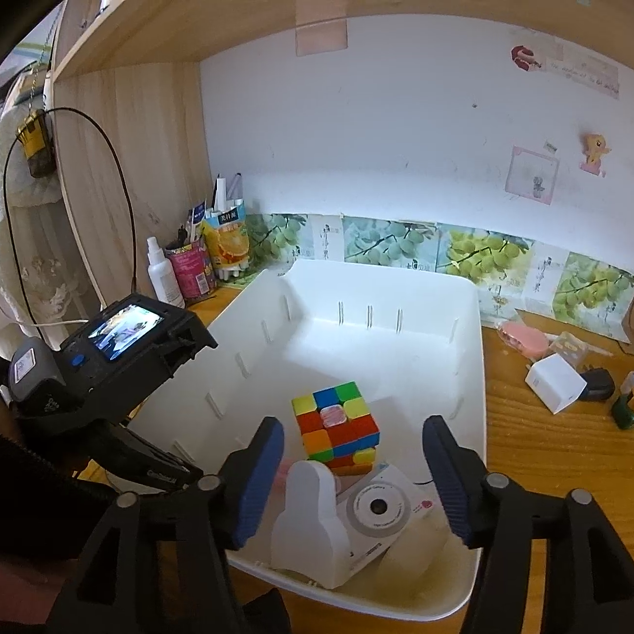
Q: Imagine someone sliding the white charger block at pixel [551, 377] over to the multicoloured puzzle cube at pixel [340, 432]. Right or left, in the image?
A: left
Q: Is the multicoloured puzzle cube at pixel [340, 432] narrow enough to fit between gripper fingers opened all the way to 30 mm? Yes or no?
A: no
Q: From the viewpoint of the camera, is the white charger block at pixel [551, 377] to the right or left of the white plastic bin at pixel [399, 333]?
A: right
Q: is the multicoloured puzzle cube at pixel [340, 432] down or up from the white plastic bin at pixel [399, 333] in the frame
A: down
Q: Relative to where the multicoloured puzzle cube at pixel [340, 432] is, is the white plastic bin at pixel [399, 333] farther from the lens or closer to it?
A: farther
